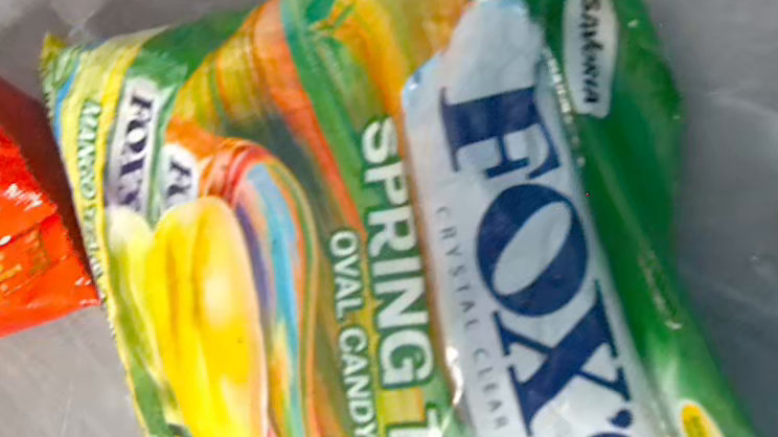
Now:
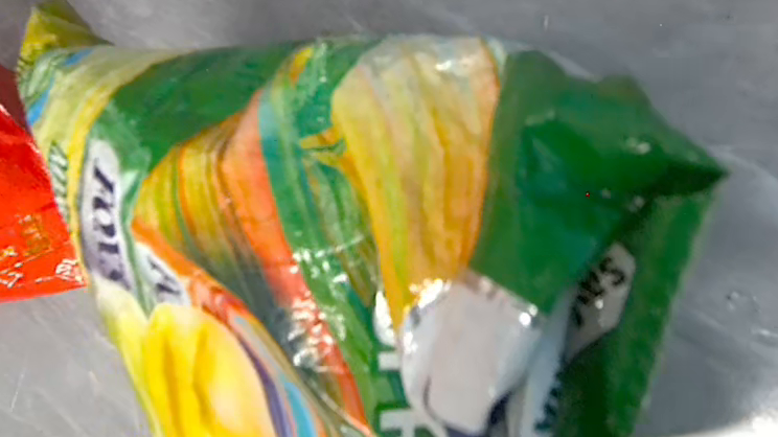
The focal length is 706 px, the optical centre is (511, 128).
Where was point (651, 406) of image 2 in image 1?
hidden
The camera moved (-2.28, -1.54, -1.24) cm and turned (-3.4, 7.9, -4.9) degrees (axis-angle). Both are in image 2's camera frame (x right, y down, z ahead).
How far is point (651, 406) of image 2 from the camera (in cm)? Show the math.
In image 1: hidden, so can't triangulate
Estimated depth ≈ 15.7 cm
